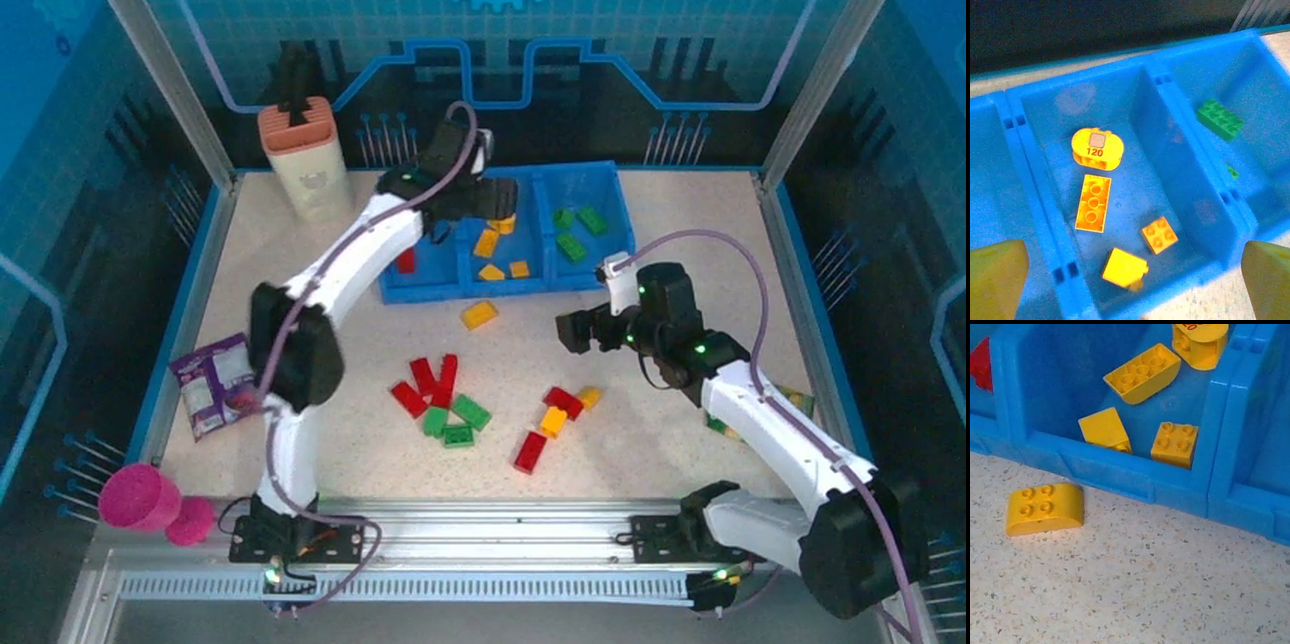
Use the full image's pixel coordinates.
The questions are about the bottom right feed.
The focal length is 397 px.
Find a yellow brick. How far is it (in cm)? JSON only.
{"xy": [1045, 509], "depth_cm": 30.5}
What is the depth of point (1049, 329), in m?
0.28
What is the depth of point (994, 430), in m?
0.30
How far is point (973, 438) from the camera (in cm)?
32.0
